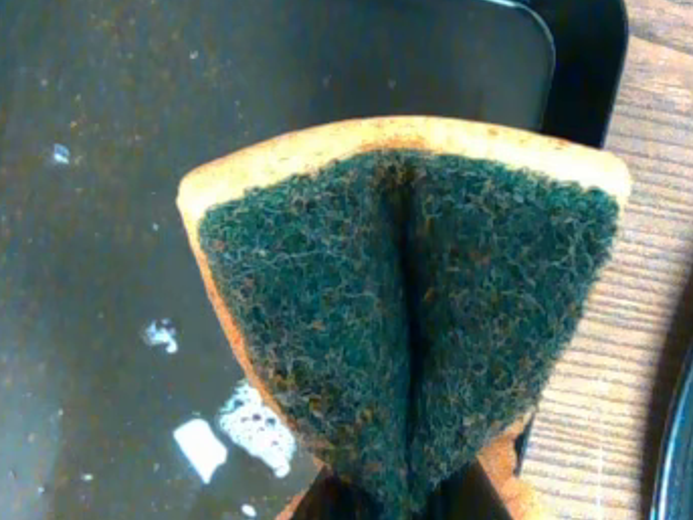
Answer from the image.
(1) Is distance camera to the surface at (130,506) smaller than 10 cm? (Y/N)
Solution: N
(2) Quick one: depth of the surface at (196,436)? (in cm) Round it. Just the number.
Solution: 22
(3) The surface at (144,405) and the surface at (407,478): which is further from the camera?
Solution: surface at (144,405)
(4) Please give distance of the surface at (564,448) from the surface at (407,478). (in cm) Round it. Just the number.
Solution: 16
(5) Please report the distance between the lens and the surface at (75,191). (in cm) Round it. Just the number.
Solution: 20
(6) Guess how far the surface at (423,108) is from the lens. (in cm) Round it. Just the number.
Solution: 20
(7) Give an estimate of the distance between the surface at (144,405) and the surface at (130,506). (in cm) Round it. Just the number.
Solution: 3
